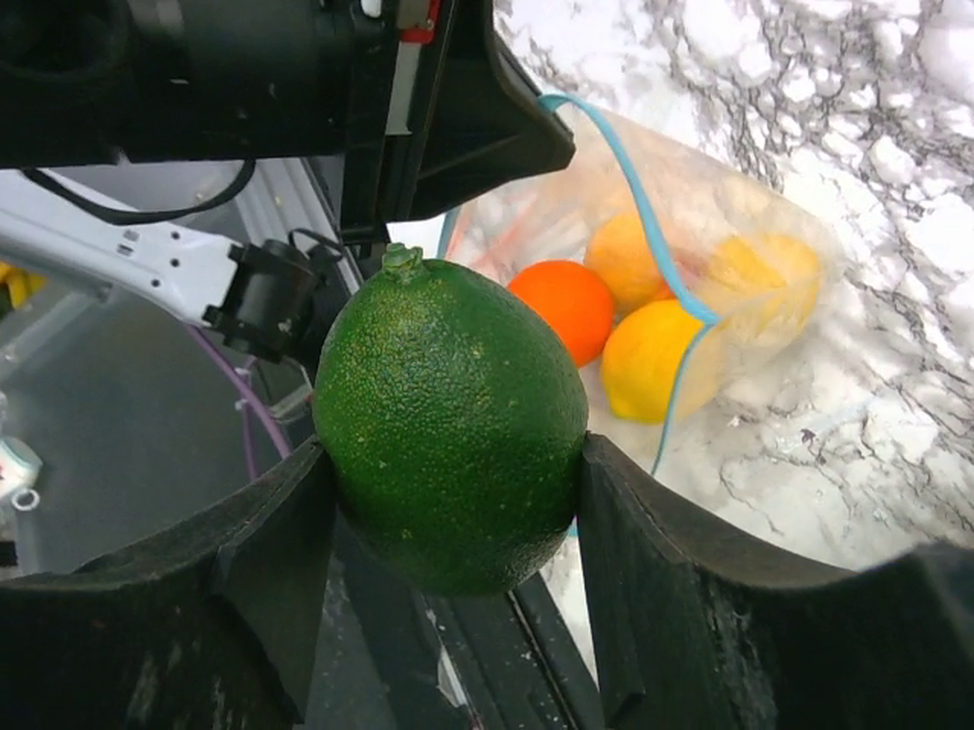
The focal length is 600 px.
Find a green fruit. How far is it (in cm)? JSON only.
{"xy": [451, 403], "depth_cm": 11.5}
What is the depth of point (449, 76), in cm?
17.2
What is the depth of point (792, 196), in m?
0.435
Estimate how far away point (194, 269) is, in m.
0.406
